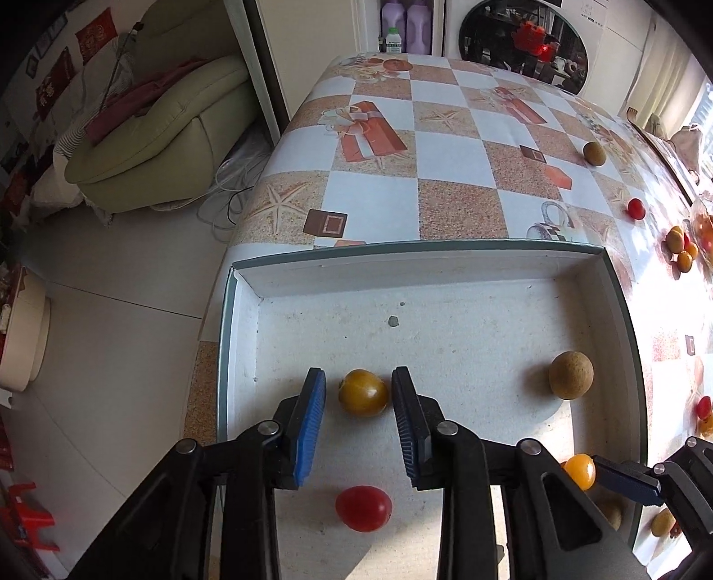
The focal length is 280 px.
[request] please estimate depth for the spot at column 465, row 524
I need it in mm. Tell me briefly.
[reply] The spot at column 465, row 524 is at a depth of 41 millimetres.
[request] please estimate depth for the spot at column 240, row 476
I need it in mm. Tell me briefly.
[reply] The spot at column 240, row 476 is at a depth of 55 millimetres.
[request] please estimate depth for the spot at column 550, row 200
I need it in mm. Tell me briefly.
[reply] The spot at column 550, row 200 is at a depth of 176 millimetres.
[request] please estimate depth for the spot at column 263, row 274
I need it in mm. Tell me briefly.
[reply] The spot at column 263, row 274 is at a depth of 130 millimetres.
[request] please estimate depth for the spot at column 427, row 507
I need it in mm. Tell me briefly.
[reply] The spot at column 427, row 507 is at a depth of 99 millimetres.
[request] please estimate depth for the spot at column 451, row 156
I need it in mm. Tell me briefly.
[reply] The spot at column 451, row 156 is at a depth of 200 millimetres.
